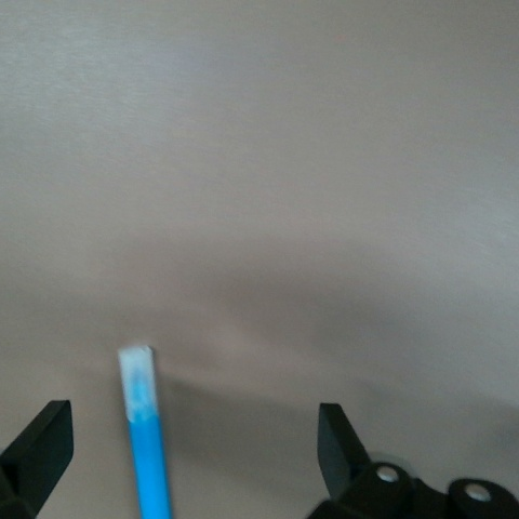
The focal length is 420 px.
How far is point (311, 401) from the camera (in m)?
0.215
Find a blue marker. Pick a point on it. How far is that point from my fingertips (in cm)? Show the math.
Where the fingertips would meet: at (199, 413), depth ≈ 16.4 cm
Blue marker: at (136, 368), depth ≈ 21.0 cm
Forward = object depth - fingertip depth = 21.0 - 16.4 = 4.6 cm
Right of the fingertips ≈ -3.5 cm
Down from the fingertips ≈ -0.6 cm
Distance = sqrt(forward^2 + right^2 + down^2) = sqrt(4.6^2 + (-3.5)^2 + (-0.6)^2) = 5.8 cm
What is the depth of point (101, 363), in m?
0.213
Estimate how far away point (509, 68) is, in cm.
18.8
